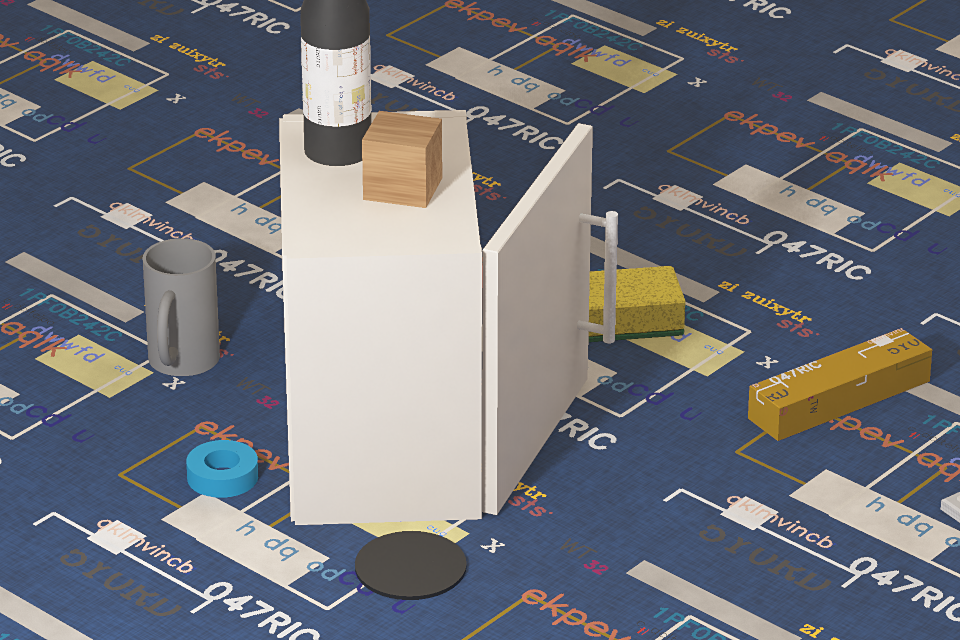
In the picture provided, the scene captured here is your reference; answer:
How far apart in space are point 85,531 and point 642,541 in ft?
1.605

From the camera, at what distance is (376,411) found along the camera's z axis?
3.118 m

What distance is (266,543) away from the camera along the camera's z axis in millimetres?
3153

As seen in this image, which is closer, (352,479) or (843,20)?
(352,479)

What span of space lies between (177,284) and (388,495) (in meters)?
0.317

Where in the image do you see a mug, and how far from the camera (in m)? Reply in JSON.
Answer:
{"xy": [181, 307], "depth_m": 3.341}

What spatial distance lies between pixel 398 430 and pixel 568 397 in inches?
9.79

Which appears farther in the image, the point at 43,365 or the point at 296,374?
the point at 43,365

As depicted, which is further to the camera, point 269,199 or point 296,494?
point 269,199

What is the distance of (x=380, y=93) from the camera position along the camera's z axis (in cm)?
385.3

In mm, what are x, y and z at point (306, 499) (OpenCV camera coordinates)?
(-152, 157, 3162)

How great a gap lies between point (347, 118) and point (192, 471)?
1.143 feet

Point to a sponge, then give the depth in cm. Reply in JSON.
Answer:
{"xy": [640, 303], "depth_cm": 341.8}

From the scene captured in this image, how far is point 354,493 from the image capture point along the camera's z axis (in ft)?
10.374

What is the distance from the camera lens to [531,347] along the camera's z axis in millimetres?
3185

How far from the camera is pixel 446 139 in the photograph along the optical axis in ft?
10.520

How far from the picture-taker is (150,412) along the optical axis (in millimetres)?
3328

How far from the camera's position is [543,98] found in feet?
12.611

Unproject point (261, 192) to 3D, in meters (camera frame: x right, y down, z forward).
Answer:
(-0.223, -0.130, 3.673)
